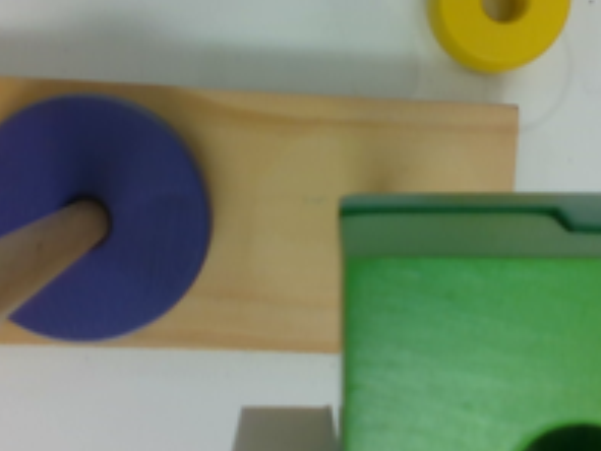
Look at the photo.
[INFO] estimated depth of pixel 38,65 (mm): 316
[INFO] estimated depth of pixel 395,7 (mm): 319
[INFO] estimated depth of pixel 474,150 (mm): 306
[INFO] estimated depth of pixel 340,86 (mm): 321
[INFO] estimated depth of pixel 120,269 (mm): 287
